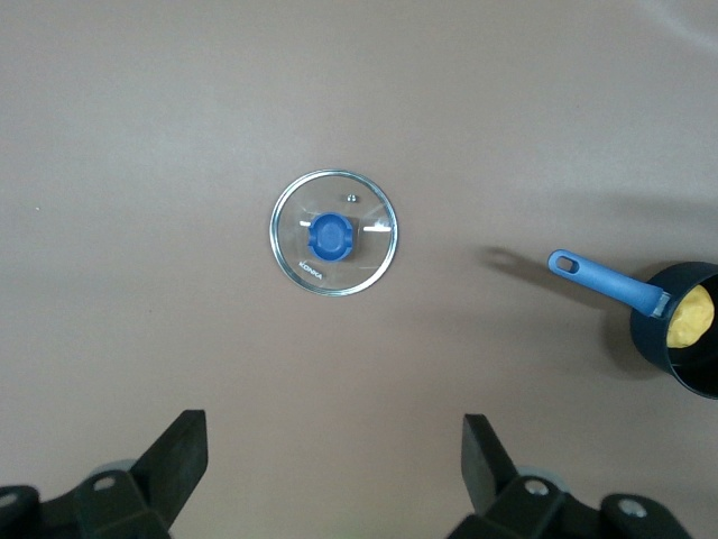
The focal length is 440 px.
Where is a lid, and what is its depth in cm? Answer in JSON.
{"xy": [333, 233], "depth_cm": 54.1}
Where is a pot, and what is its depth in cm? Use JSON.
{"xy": [655, 348], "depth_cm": 55.6}
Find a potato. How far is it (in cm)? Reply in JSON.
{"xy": [689, 317], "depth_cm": 55.7}
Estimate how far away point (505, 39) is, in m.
0.555
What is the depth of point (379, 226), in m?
0.593
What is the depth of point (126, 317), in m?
0.620
